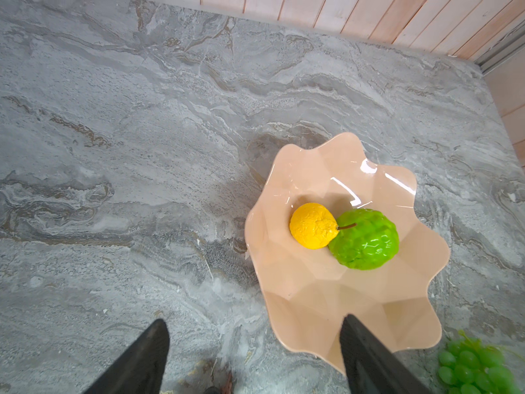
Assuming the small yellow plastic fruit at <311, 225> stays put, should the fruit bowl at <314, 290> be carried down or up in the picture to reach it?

Up.

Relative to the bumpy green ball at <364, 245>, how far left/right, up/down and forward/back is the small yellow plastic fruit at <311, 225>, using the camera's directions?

Left by 0.057 metres, up by 0.021 metres and forward by 0.004 metres.

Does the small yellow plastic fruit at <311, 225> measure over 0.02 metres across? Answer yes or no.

Yes.

